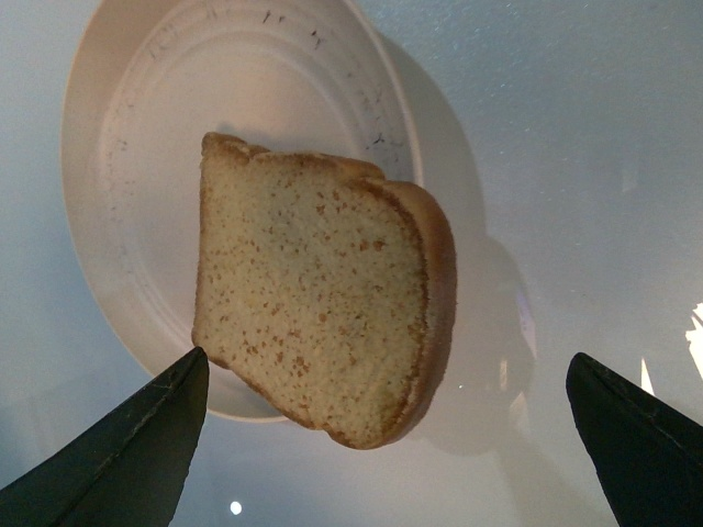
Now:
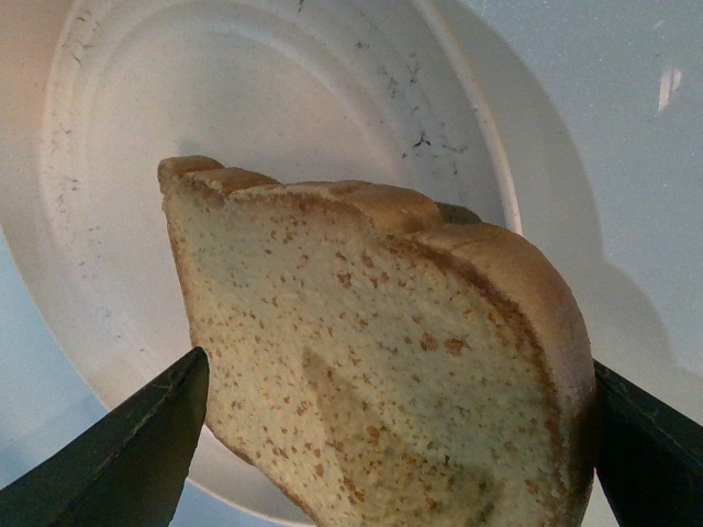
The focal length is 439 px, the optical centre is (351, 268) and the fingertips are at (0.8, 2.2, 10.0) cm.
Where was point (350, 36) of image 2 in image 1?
[345, 69]
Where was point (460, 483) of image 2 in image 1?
[372, 339]
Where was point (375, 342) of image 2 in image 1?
[333, 250]
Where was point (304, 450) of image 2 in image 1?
[271, 343]
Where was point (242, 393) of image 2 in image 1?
[231, 307]
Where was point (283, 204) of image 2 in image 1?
[290, 162]
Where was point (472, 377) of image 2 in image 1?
[386, 263]
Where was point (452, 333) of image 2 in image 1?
[377, 236]
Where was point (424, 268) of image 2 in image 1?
[367, 197]
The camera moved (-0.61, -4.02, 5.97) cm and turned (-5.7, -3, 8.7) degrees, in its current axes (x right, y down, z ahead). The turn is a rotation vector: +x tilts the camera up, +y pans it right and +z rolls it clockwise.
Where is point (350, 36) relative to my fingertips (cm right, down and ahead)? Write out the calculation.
Match in image 1: (345, 69)
Lens distortion: small
With the camera's turn undone = (345, 69) rotated by (5.7, 3, -8.7) degrees = (333, 16)
Disparity in y = 16 - 36 = -20 px
Pixels from centre = 16 - 268 = -252 px
Depth = (focal length * move down - pixels from centre * move ahead) / disparity = (439 * (-4.02) - (-252) * 5.97) / (-20) = (-1764.78 - (-1504.44)) / (-20) = -260.34 / (-20) = 13.0 cm
Right of the camera = (x - centre x) * depth / focal length = (350 - 351) * 13.0 / 439 = 0.0 cm
Down from the camera = (y - centre y) * depth / focal length = (36 - 268) * 13.0 / 439 = -6.9 cm
From the fingertips = (right, down, depth) - fingertips = (0.0, -6.9, 13.0) - (0.8, 2.2, 10.0) = (-0.8, -9.1, 3.0) cm
Would closing now pinch that exact spot? no
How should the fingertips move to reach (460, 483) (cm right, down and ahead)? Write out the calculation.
Match in image 1: (372, 339)
Lens distortion: small
With the camera's turn undone = (372, 339) rotated by (5.7, 3, -8.7) degrees = (402, 289)
Disparity in y = 289 - 483 = -194 px
Pixels from centre = 289 - 268 = 21 px
Depth = (focal length * move down - pixels from centre * move ahead) / disparity = (439 * (-4.02) - 21 * 5.97) / (-194) = (-1764.78 - 125.37) / (-194) = -1890.15 / (-194) = 9.7 cm
Right of the camera = (x - centre x) * depth / focal length = (460 - 351) * 9.7 / 439 = 2.4 cm
Down from the camera = (y - centre y) * depth / focal length = (483 - 268) * 9.7 / 439 = 4.8 cm
From the fingertips = (right, down, depth) - fingertips = (2.4, 4.8, 9.7) - (0.8, 2.2, 10.0) = (1.6, 2.6, -0.3) cm
Would closing now pinch that exact spot? no
